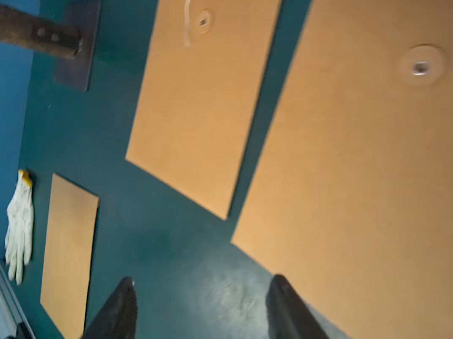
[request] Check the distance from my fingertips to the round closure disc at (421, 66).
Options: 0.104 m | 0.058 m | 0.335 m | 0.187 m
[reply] 0.187 m
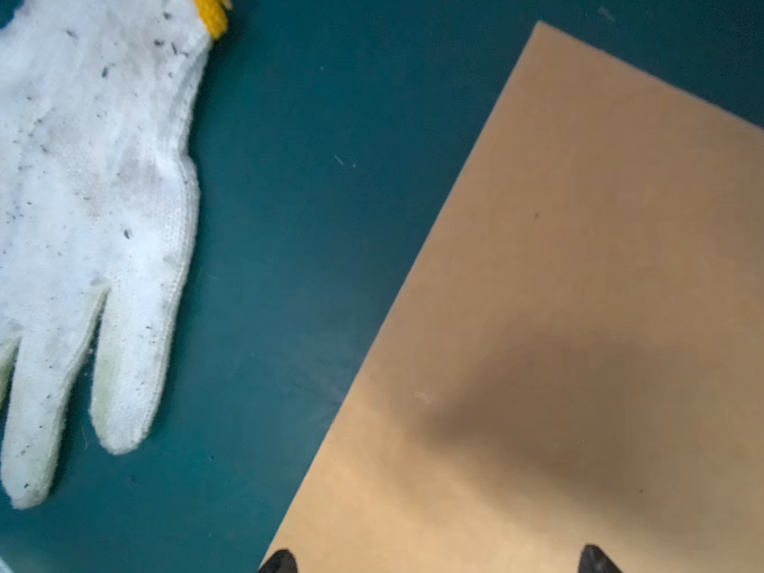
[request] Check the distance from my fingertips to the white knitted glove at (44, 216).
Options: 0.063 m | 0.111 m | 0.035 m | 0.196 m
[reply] 0.196 m
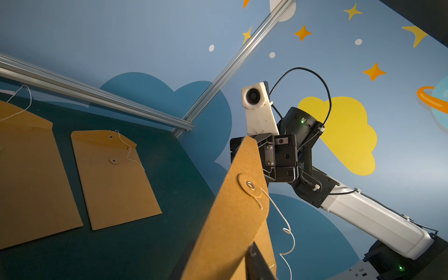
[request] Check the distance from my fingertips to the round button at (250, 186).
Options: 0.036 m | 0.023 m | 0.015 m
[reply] 0.036 m
